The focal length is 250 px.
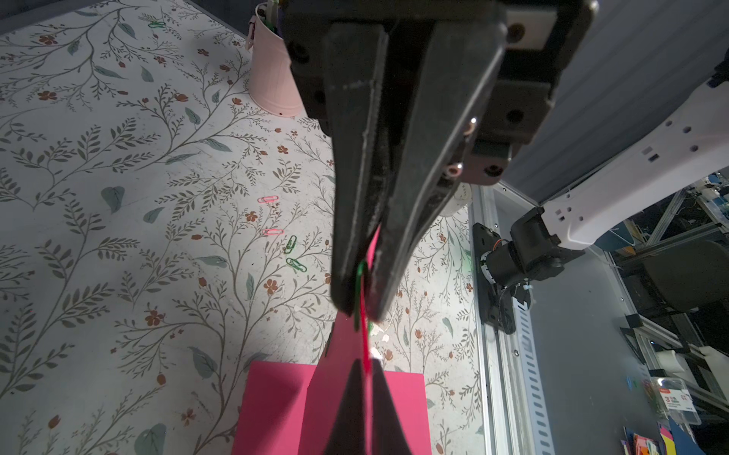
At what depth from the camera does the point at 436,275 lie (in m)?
0.426

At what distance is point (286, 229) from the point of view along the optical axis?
343mm

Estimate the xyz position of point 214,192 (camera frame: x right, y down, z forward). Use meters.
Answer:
(-0.189, -0.041, 0.322)

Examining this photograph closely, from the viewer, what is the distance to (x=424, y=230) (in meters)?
0.098

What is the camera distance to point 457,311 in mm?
407

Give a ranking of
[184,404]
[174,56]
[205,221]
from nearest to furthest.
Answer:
1. [184,404]
2. [205,221]
3. [174,56]

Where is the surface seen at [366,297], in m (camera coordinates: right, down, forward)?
(0.001, 0.022, 0.085)

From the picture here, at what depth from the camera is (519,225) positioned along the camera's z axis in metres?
0.422

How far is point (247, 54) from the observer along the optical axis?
0.476m

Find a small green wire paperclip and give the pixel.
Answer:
[358,282]

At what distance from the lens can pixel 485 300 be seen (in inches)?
17.22

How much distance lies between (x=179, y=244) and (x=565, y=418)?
59.2 cm

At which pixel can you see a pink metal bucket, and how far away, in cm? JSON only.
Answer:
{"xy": [272, 79], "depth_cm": 38.9}

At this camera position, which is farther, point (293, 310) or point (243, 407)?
point (293, 310)

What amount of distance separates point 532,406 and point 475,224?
30.0cm

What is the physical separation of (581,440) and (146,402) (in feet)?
1.881

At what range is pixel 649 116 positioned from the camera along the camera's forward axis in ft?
1.732

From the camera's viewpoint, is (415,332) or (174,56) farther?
(174,56)

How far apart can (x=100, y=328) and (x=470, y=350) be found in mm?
429
